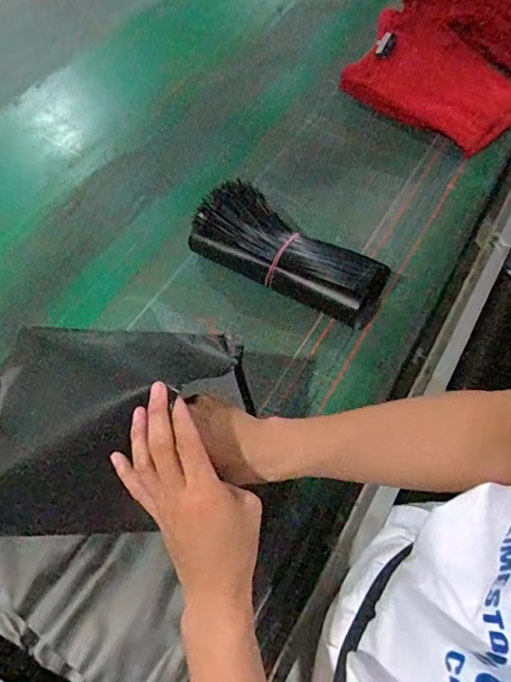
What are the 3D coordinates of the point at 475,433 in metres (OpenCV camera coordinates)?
(0.179, 0.074, 0.419)

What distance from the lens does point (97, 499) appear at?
1.628 ft

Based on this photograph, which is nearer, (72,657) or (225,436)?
(225,436)

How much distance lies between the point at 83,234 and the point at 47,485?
1.789 feet

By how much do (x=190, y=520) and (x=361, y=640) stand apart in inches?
6.81

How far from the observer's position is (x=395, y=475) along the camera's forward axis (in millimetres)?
445

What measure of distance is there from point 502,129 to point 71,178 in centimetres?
77.5

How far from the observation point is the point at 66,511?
1.647 ft

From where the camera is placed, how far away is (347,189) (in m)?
0.801

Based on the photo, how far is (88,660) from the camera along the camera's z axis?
52.3 centimetres

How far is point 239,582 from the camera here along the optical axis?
0.399 meters

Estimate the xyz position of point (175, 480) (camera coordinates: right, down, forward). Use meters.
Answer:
(-0.061, 0.104, 0.397)

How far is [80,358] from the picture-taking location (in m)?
0.605

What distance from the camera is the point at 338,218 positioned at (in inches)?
32.61

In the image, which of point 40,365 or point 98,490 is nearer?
point 98,490

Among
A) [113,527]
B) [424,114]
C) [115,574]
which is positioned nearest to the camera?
[113,527]

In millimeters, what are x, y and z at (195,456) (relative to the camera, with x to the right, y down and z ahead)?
(-46, 87, 400)

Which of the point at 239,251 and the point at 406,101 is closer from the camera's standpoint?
the point at 239,251

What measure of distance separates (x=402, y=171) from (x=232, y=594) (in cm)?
65.3

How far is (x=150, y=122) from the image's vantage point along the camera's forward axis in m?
0.878

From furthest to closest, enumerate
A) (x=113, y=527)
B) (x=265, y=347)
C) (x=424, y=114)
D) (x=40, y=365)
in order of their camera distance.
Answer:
(x=424, y=114) > (x=265, y=347) > (x=40, y=365) > (x=113, y=527)

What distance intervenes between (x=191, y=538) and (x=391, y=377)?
0.381 metres

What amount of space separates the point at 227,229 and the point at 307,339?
0.609 feet
